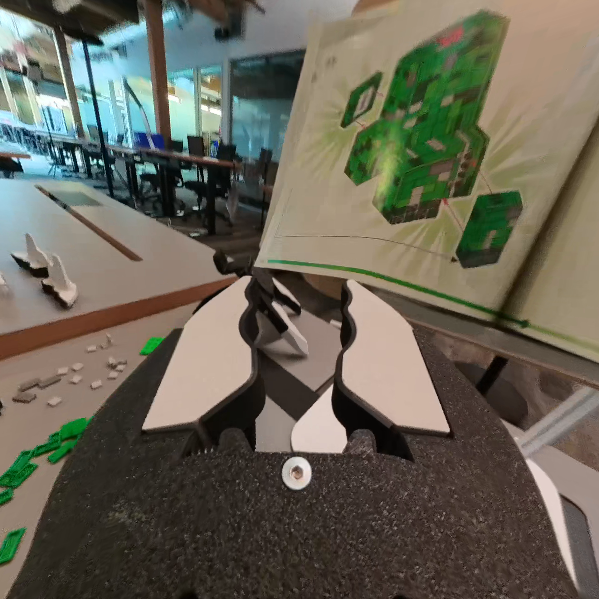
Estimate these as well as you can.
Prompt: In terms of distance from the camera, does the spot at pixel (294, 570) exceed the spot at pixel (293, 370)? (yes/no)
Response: no

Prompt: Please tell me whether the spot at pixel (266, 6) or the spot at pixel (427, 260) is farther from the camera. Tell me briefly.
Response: The spot at pixel (266, 6), I'd say.

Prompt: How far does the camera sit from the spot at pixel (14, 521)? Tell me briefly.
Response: The spot at pixel (14, 521) sits about 17.0 centimetres away.

